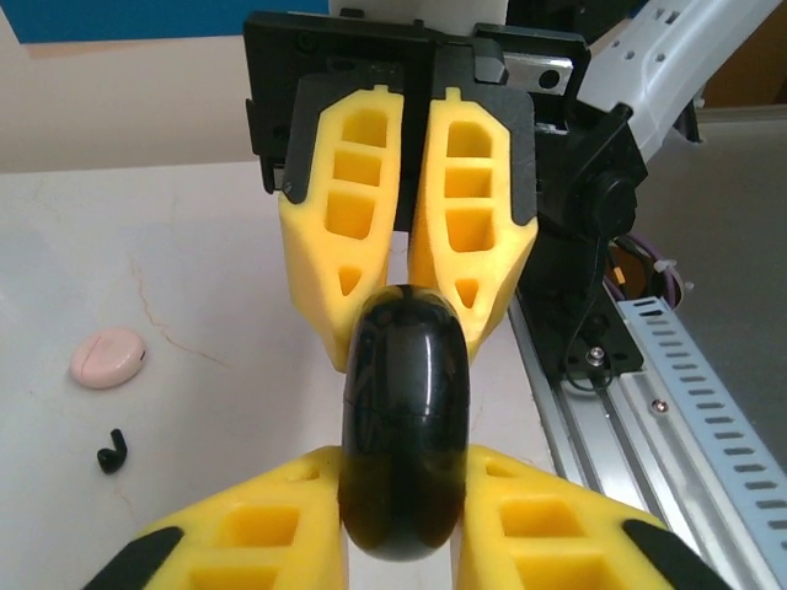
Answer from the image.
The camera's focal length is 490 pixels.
**Edge to edge, how wide is the case seen at (x=406, y=407) in cm? Number only.**
1.9

**Determine the distance from the pale pink round disc seen at (x=108, y=359) to the case seen at (x=406, y=407). Answer in cm. Number only.**
33.8

**What length does the case seen at (x=406, y=407) have in cm? Number only.**
4.3

**Estimate how far from the lens the pale pink round disc seen at (x=108, y=359) is. Answer in cm. Number only.**
33.8

**Estimate depth: the case seen at (x=406, y=407). Answer in cm. Number only.**
6.9

